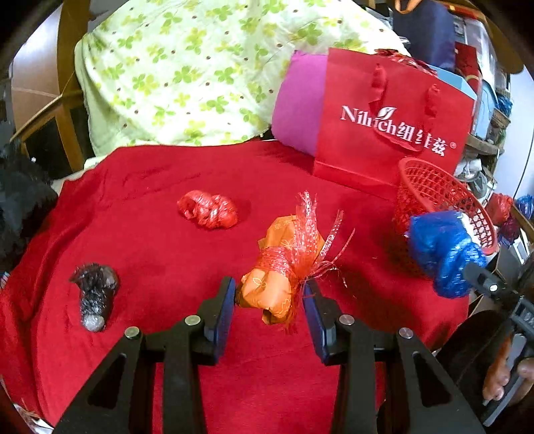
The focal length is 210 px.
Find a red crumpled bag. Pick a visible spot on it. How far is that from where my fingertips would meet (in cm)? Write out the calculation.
Where the fingertips would meet: pixel (266, 282), depth ~ 13.1 cm
Red crumpled bag: pixel (209, 208), depth ~ 35.2 cm
Forward = object depth - fingertip depth = 35.2 - 13.1 = 22.1 cm
Right of the fingertips ~ -10.2 cm
Down from the fingertips ~ -7.1 cm
Straight-line distance = sqrt(forward**2 + right**2 + down**2) = sqrt(22.1**2 + (-10.2)**2 + (-7.1)**2) = 25.4 cm
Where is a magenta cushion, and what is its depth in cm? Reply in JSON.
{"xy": [297, 110], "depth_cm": 54.8}
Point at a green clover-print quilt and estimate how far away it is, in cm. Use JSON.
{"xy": [186, 76], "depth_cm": 69.1}
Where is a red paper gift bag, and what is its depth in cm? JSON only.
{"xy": [393, 124], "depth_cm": 33.6}
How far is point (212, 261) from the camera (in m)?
0.320
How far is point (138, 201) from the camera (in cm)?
46.1
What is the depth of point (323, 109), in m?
0.390
